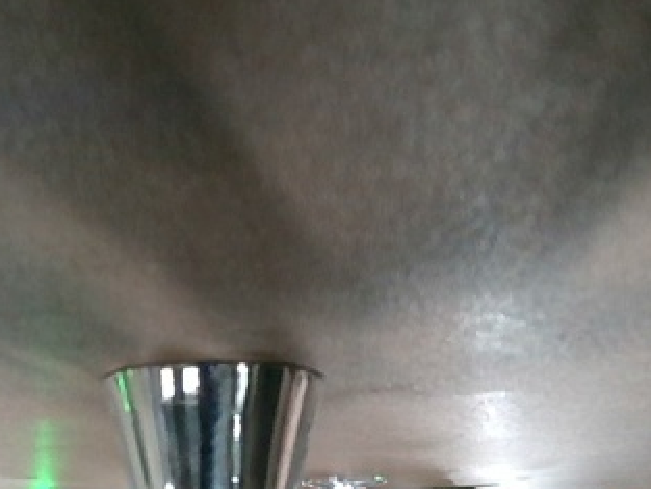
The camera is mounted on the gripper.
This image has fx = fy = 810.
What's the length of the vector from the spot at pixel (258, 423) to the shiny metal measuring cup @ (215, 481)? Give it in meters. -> Around 0.012 m.
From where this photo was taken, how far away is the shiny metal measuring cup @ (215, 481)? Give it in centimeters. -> I'd say 13.1 cm.
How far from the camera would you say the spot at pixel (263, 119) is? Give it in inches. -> About 2.2 in.
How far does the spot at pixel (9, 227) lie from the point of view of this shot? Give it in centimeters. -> Roughly 7.0 cm from the viewpoint.
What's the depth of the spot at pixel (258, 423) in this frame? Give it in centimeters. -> It's about 13.4 cm away.
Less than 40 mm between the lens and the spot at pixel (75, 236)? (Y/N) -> N
